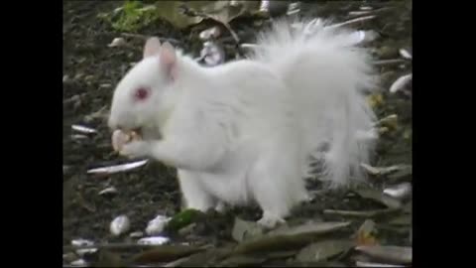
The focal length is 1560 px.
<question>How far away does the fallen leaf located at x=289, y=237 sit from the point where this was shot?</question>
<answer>about 1.38 metres</answer>
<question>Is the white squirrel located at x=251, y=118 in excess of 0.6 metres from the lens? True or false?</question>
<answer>true</answer>
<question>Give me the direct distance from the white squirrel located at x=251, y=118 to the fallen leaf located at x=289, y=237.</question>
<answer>about 0.11 metres</answer>
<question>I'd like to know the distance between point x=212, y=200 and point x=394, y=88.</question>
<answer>about 0.19 metres</answer>
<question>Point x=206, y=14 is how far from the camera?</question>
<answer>about 1.42 metres</answer>
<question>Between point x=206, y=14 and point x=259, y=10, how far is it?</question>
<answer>about 0.05 metres</answer>
